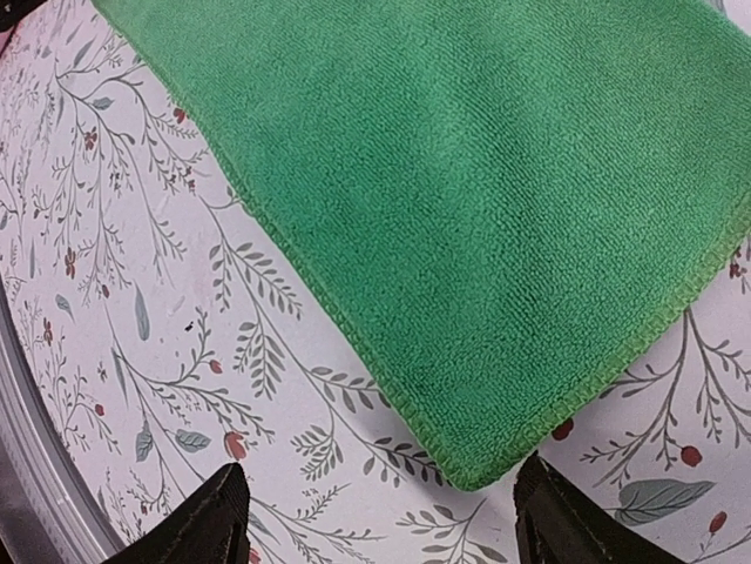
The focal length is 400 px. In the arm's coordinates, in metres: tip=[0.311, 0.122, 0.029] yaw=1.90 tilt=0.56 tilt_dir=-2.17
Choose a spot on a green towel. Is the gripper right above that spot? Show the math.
Green towel: at (501, 185)
Going straight down, the gripper lands at: (409, 448)
Gap right in the image ~ 0.030 m
Gap up in the image ~ 0.074 m
Image right, in the arm's axes = (cos(yaw), sin(yaw)) = (cos(1.90), sin(1.90)) = (-0.323, 0.946)
Image up, in the arm's axes = (-sin(yaw), cos(yaw)) = (-0.946, -0.323)
Move = gap right * image right + gap up * image up = 0.030 * (-0.323, 0.946) + 0.074 * (-0.946, -0.323) = (-0.080, 0.004) m
New position = tip + move = (0.311, 0.122) + (-0.080, 0.004) = (0.231, 0.126) m
Length of the move = sqrt((-0.080)**2 + 0.004**2) = 0.080 m
Lined up (within 0.02 m)? 0.080 >= 0.02, so no
